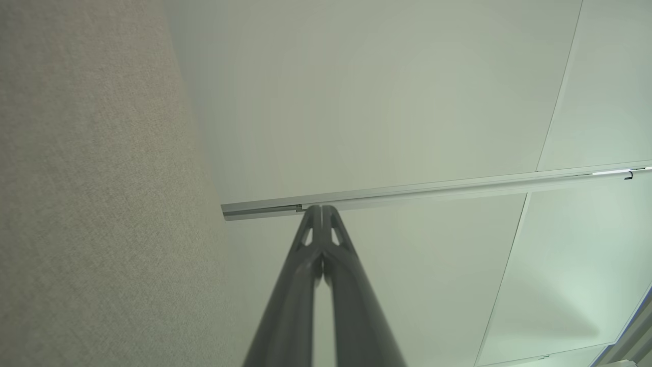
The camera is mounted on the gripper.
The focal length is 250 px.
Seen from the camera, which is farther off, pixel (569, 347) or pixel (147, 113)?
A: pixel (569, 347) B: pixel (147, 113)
A
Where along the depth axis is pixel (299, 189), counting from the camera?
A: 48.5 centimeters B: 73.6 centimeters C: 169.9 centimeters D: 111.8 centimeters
B
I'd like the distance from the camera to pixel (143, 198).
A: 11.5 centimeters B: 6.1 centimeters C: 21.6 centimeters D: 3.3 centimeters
C
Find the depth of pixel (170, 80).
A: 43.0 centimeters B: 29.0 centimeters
B
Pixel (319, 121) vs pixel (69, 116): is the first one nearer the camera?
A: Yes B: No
B
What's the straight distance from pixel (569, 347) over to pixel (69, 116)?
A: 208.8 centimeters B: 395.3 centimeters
A
